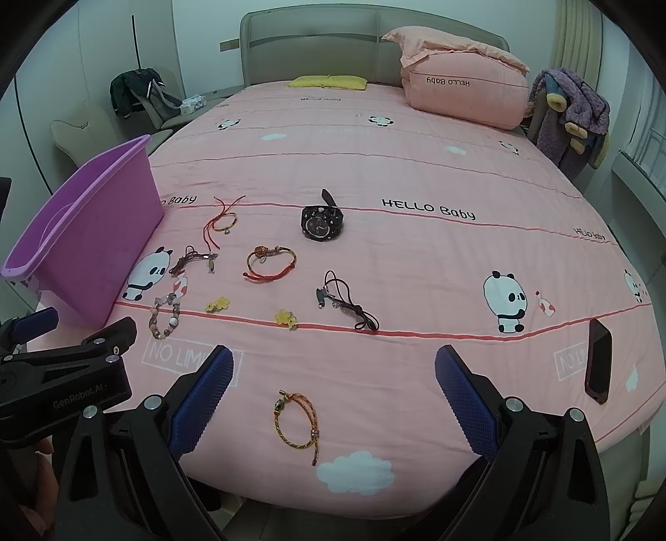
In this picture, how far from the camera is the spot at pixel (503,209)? approx. 484mm
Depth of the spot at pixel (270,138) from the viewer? approx. 679mm
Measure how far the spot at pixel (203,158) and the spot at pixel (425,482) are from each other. approx. 858mm
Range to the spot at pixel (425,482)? approx. 197mm
